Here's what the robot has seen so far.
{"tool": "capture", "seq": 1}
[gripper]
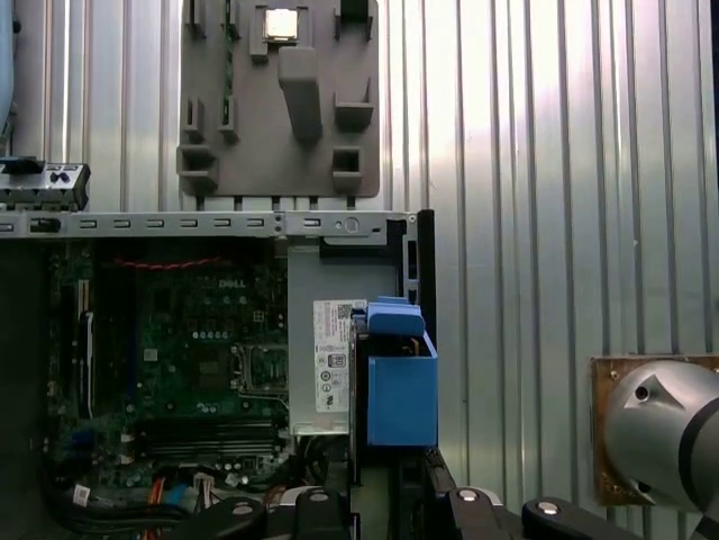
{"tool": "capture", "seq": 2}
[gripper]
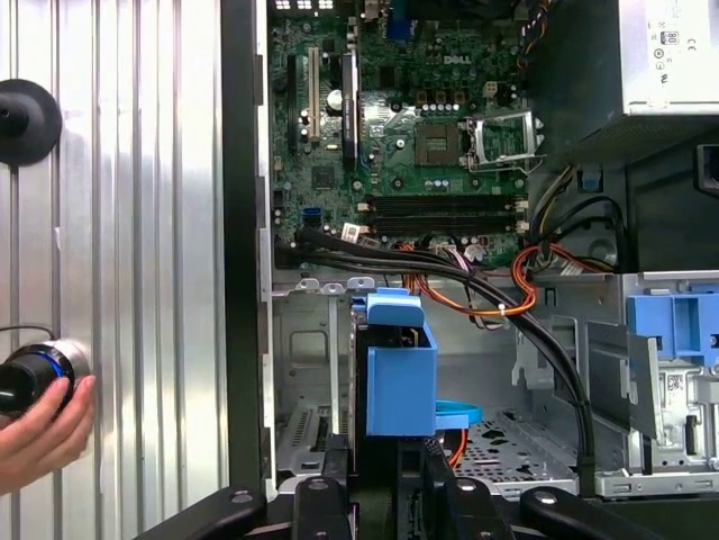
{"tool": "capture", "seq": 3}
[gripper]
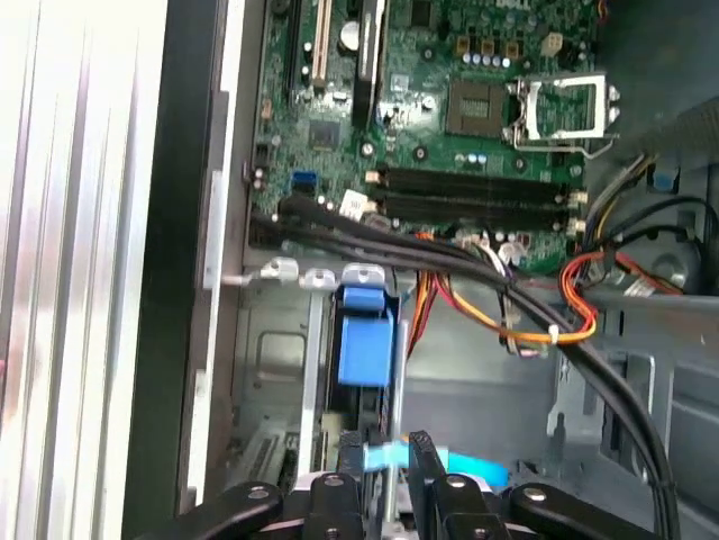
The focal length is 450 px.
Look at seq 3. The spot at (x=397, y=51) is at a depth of 13 in.
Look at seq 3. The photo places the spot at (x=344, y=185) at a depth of 13 in.
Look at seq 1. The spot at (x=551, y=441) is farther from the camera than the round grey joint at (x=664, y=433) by 3 in.
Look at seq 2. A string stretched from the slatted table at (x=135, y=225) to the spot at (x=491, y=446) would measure 15 in.
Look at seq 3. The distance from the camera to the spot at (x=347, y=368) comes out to 7 in.
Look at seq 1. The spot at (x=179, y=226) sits 12 in from the camera.
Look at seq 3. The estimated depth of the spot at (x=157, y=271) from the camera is 6 in.
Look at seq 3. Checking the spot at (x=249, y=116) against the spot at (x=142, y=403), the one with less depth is the spot at (x=142, y=403).
